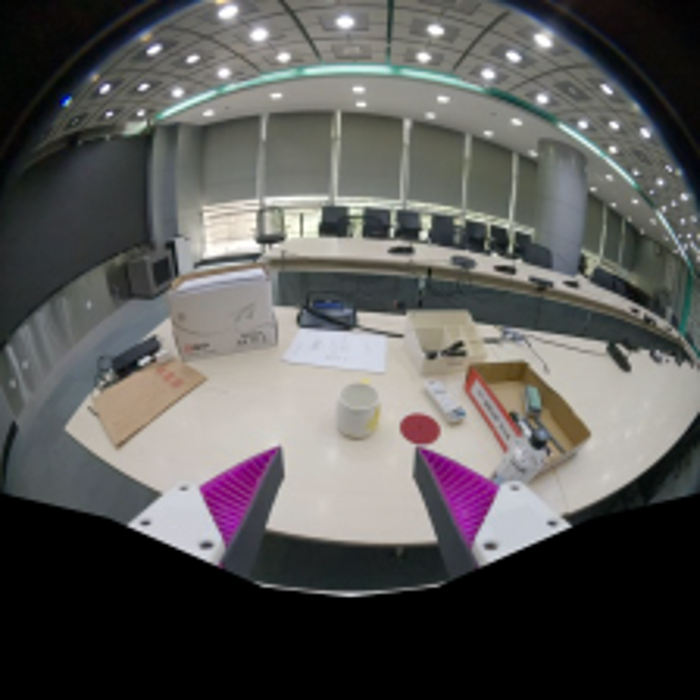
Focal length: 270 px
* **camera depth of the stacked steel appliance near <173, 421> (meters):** No stacked steel appliance in view
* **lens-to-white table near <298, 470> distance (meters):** 0.47
